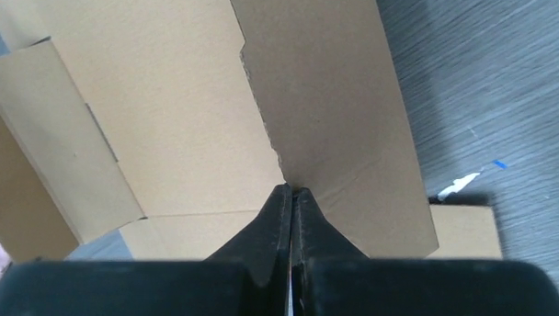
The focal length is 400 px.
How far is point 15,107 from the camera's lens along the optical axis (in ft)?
1.068

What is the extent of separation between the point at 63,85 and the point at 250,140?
0.185m

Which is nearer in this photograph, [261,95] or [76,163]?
[261,95]

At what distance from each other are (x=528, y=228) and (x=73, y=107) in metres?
0.353

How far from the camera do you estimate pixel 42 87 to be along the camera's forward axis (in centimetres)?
33.5

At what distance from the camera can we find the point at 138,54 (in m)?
0.292

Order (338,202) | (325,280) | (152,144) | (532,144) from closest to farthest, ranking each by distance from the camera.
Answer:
(325,280)
(338,202)
(532,144)
(152,144)

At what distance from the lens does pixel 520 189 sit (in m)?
0.205

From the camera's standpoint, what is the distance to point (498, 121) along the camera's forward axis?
194 millimetres

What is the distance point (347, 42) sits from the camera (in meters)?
0.148

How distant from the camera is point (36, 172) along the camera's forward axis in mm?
338

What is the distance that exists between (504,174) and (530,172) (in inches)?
0.50

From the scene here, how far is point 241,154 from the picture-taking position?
0.284 metres

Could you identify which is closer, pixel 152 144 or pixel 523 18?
pixel 523 18

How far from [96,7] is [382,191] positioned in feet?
0.822

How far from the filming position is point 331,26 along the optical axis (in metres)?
0.144

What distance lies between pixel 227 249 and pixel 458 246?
0.628ft

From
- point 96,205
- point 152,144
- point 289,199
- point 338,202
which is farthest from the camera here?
point 96,205

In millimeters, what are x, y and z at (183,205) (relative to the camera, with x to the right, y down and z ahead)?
(-83, 41, 352)

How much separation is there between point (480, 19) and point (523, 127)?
58 mm

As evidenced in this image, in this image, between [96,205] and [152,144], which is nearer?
[152,144]

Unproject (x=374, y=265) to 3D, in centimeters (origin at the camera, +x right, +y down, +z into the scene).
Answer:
(0.8, 0.9, 3.4)

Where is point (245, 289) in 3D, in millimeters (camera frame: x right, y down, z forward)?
(-4, 14, 43)
